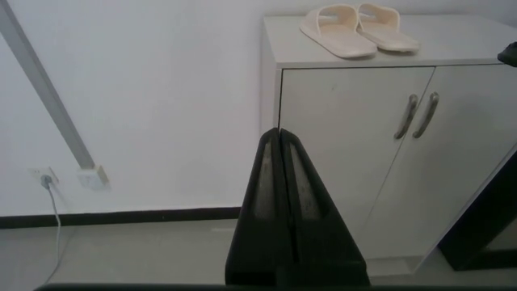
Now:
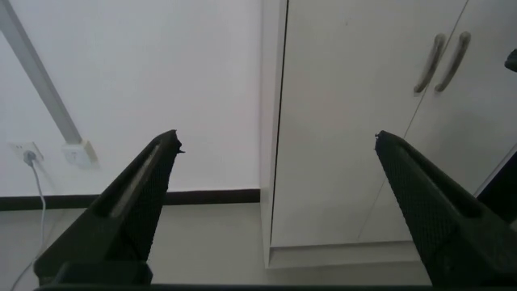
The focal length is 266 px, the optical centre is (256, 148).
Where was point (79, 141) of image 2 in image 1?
[92, 167]
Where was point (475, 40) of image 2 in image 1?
[444, 98]
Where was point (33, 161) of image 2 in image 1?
[49, 184]
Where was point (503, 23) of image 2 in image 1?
[467, 85]
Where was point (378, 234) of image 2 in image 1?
[368, 251]
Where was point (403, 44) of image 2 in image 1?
[382, 102]
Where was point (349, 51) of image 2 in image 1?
[335, 109]
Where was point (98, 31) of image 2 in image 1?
[112, 73]
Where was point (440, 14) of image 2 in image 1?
[413, 80]
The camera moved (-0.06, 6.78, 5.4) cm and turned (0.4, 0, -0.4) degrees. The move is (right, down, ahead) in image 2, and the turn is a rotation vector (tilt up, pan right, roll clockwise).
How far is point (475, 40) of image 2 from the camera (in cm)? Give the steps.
In image 1: (444, 98)
Lens distortion: small
Corrected for the turn = (444, 98) rotated by (-0.4, 0, 0.4) degrees = (444, 101)
Parallax in y = 101 - 40 = 61 px
Pixels from centre = 101 - 148 = -47 px
Depth = (focal length * move down - pixels from centre * move ahead) / parallax = (266 * 6.78 - (-47) * 5.4) / 61 = (1803.48 - (-253.8)) / 61 = 2057.28 / 61 = 33.7 cm
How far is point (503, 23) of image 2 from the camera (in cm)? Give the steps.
In image 1: (467, 85)
Lens distortion: small
Corrected for the turn = (467, 85) rotated by (-0.4, 0, 0.4) degrees = (467, 88)
Parallax in y = 88 - 23 = 65 px
Pixels from centre = 88 - 148 = -60 px
Depth = (focal length * move down - pixels from centre * move ahead) / parallax = (266 * 6.78 - (-60) * 5.4) / 65 = (1803.48 - (-324)) / 65 = 2127.48 / 65 = 32.7 cm
